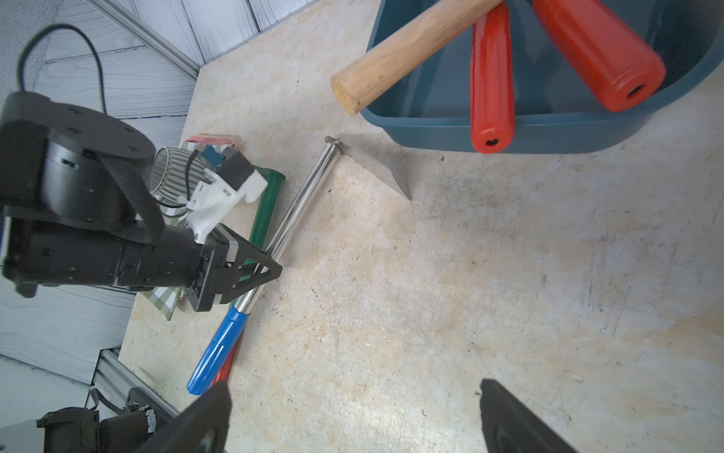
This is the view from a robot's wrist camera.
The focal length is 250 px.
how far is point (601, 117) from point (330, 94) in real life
The distance is about 334 millimeters.
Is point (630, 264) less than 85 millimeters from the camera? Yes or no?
No
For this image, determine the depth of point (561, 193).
Roughly 214 millimeters from the viewpoint.
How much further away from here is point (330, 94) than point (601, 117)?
By about 235 millimeters.
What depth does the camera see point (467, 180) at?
Estimated at 257 millimeters.
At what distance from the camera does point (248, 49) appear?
I'd estimate 573 millimeters.
